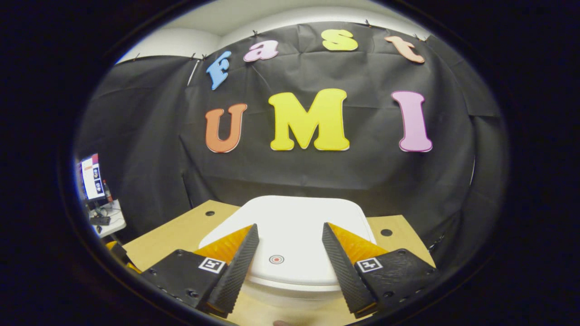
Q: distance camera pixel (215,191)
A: Depth: 83.3 cm.
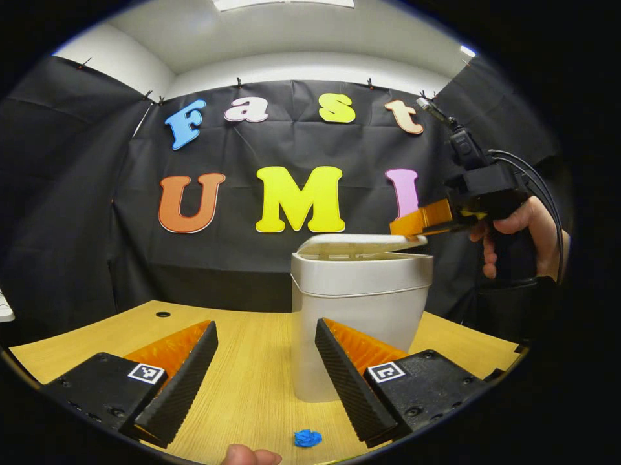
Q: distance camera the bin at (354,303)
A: Depth: 21.2 cm.
